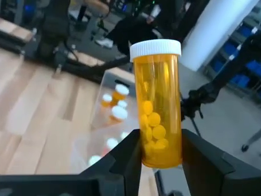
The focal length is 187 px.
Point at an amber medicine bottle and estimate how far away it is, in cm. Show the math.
Position in the image: (157, 109)
Endpoints: (155, 39), (156, 168)
Size in the image = √((156 - 155)² + (168 - 39)²) = 129 px
Physical size ≈ 6.9 cm
Distance = focal length × physical size / size in the image = 187 × 6.9 / 129 = 10.0 cm
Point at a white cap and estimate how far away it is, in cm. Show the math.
Position in the image: (155, 48)
Endpoints: (129, 52), (180, 45)
Size in the image = √((180 - 129)² + (52 - 45)²) = 51 px
Physical size ≈ 2.7 cm
Distance = focal length × physical size / size in the image = 187 × 2.7 / 51 = 9.9 cm
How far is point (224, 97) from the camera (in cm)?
458.3
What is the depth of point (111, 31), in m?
2.336
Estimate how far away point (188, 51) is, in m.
4.514
